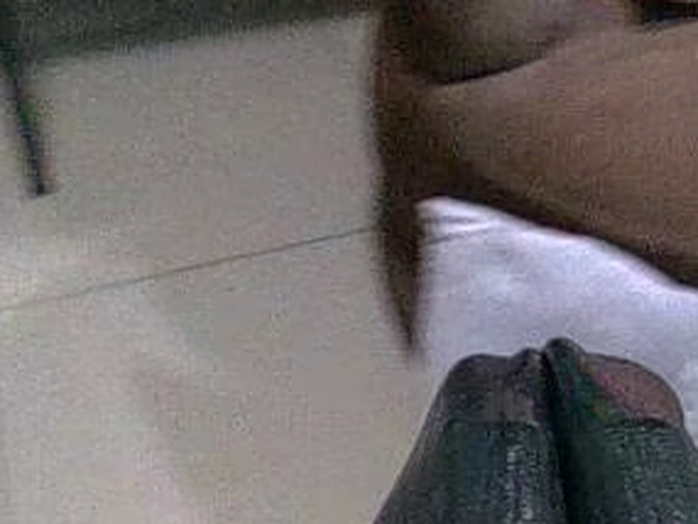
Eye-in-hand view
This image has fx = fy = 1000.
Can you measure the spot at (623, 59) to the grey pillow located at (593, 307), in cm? about 25.7cm
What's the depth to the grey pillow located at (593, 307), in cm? about 63.4cm
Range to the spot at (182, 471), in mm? about 943mm
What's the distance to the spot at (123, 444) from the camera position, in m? about 0.970m
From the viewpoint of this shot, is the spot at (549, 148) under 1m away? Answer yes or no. yes
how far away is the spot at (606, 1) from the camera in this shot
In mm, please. about 862mm
